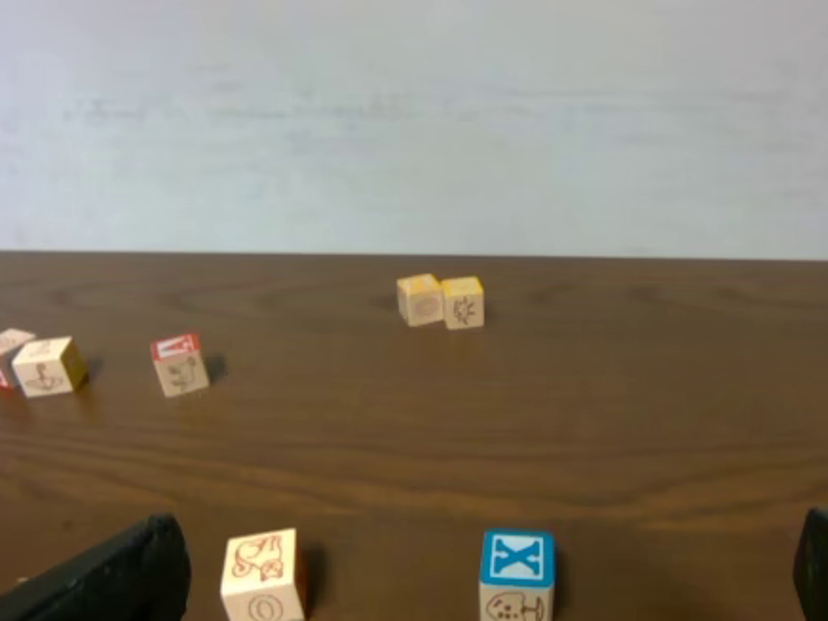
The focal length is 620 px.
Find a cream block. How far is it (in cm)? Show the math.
Pixel: (263, 582)
Endpoints: (221, 585), (297, 578)
Size in the image = √((297 − 221)² + (585 − 578)²) = 76 px
Real size ≈ 3.1 cm
Distance = focal length × real size / size in the image = 620 × 3.1 / 76 = 25.3 cm
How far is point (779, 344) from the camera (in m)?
0.463
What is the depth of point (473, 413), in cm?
40.0
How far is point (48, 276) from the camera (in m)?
0.599
